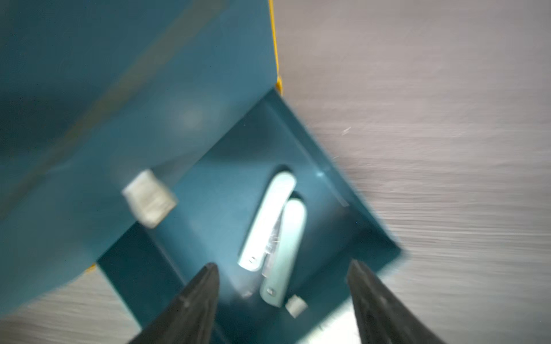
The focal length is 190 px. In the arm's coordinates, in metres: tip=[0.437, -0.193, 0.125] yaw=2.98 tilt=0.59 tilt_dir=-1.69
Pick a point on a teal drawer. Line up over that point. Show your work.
Teal drawer: at (214, 193)
Spot straight below the gripper: (283, 233)
Offset right in the image ~ -0.072 m
Offset up in the image ~ 0.037 m
Image right, in the arm's axes = (cos(yaw), sin(yaw)) = (cos(2.98), sin(2.98)) = (-0.987, 0.161)
Image up, in the arm's axes = (-sin(yaw), cos(yaw)) = (-0.161, -0.987)
Move = offset right * image right + offset up * image up = -0.072 * (-0.987, 0.161) + 0.037 * (-0.161, -0.987) = (0.065, -0.048) m
New position = tip + move = (0.437, -0.193) + (0.065, -0.048) = (0.502, -0.241) m
Length of the move = sqrt(0.065**2 + (-0.048)**2) = 0.081 m
Lined up before the move (within 0.02 m)? 0.081 >= 0.02, so no
